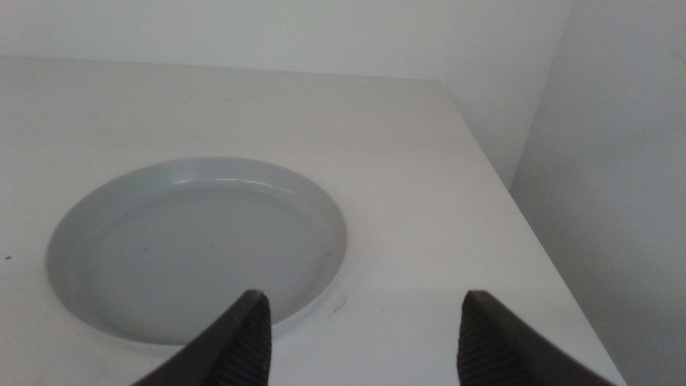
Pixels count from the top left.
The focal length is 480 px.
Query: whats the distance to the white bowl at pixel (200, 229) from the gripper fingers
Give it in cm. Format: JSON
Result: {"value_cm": 25.4}
